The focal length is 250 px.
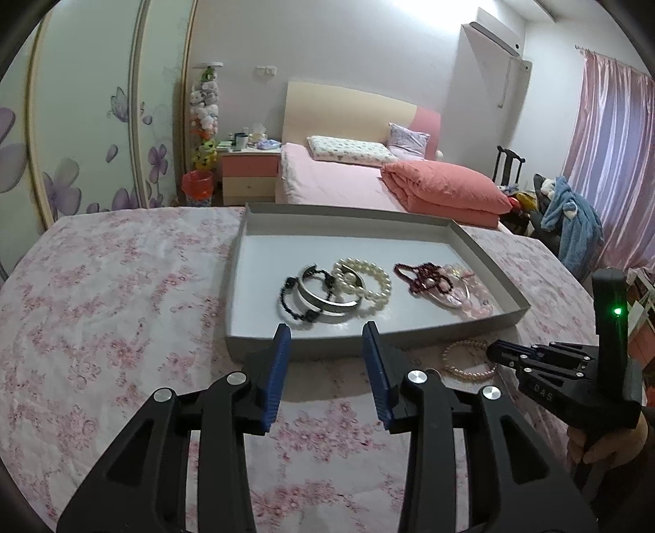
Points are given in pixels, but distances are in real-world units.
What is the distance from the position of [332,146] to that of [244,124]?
0.793m

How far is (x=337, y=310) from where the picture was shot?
8.77 inches

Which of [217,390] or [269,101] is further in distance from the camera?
[269,101]

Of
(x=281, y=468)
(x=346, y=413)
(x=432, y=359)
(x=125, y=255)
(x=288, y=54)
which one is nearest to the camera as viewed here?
(x=281, y=468)

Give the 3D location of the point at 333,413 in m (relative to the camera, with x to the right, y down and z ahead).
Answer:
(0.005, 0.102, 0.154)

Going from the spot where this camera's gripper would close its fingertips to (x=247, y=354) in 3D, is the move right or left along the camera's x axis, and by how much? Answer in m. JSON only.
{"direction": "left", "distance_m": 0.056}

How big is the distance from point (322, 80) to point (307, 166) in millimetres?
913

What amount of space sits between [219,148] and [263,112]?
0.510 m

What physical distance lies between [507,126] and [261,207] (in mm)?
3329

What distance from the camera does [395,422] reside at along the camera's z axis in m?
0.063

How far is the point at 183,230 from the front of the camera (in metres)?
0.298

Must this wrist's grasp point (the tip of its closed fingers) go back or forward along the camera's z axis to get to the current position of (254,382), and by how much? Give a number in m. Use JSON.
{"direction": "back", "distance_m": 0.054}

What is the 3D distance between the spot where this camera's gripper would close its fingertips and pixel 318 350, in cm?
5.1

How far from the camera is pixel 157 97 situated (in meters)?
1.071

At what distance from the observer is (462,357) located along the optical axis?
20.5 centimetres

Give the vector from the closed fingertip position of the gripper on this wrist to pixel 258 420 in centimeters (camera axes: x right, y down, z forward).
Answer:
(-2.0, 1.0, -6.8)

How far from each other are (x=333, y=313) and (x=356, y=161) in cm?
169.6

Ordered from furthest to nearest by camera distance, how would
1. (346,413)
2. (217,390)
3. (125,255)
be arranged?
(125,255), (346,413), (217,390)

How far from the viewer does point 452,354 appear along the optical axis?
0.207 metres

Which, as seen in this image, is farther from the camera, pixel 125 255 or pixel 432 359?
pixel 125 255

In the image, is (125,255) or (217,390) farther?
(125,255)

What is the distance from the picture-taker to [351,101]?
5.877ft

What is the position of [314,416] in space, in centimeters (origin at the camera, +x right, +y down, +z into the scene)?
(-0.8, 10.2, 15.1)

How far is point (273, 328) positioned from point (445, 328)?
14.5 cm

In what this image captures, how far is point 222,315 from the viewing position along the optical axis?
0.676 ft

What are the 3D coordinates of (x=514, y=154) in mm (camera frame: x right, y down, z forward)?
(1946, -1154, 1885)

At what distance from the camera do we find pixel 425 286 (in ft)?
0.887
